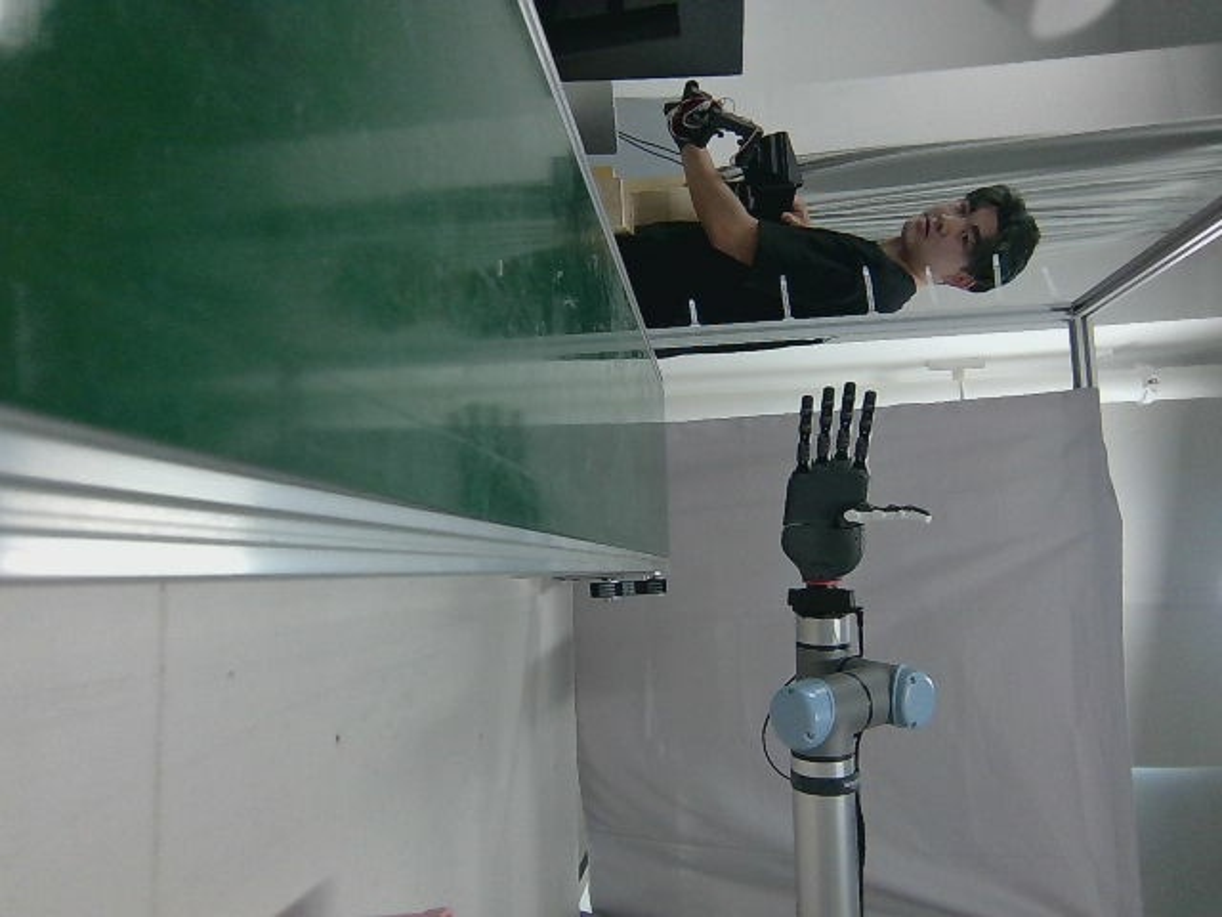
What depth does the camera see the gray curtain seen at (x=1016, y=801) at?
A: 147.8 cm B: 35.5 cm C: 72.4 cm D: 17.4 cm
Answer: A
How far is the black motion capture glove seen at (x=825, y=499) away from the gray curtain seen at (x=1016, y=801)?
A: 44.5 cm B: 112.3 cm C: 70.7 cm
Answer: C
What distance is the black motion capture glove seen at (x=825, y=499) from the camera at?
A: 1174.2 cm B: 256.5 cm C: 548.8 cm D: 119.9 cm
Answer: D
